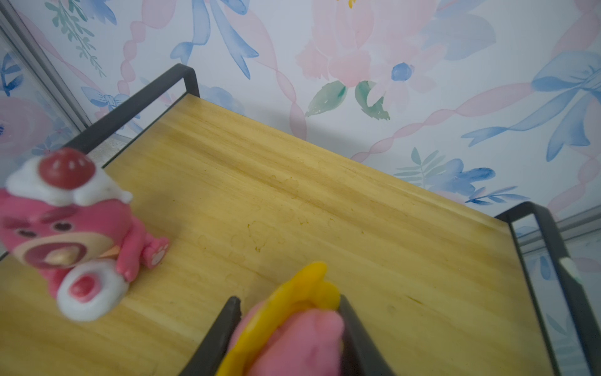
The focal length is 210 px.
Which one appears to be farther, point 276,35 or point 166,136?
point 276,35

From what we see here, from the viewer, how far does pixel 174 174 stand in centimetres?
14.4

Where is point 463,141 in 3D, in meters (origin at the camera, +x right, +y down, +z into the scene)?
(0.329, -0.079, 0.387)

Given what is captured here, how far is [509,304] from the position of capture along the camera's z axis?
13.2 cm

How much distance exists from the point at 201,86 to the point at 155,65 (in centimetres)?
9.6

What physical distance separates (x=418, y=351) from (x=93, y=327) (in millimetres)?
159

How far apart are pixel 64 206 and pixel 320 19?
35.6 centimetres

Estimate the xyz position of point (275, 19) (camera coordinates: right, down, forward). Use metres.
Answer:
(-0.013, -0.238, 0.319)

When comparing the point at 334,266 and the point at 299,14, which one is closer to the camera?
the point at 334,266

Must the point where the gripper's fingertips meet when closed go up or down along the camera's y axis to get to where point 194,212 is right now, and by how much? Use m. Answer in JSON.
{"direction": "up", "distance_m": 0.036}

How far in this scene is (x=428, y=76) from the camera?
12.85 inches

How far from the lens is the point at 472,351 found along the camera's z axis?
0.115 metres

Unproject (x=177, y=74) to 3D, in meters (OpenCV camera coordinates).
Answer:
(-0.083, -0.082, 0.163)

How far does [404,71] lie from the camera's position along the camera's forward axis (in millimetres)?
329

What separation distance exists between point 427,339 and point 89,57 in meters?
0.674

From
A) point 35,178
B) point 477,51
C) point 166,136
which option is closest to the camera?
point 35,178

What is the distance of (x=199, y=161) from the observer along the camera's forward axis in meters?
0.153

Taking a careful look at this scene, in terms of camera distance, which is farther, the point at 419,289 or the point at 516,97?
the point at 516,97

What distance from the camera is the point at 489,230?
162mm

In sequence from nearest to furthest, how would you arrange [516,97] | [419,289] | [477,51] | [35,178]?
1. [35,178]
2. [419,289]
3. [477,51]
4. [516,97]

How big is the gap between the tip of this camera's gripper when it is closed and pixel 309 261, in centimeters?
3.7

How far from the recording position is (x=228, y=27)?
0.341m

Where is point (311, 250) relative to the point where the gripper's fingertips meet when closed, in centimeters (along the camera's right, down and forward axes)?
(1.8, -1.4, 3.6)

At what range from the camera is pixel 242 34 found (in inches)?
13.56

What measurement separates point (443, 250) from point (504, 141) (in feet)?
1.228

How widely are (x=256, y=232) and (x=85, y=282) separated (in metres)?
0.078

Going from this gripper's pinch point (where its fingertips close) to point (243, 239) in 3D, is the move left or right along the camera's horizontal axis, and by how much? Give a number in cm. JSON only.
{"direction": "left", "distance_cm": 2.4}
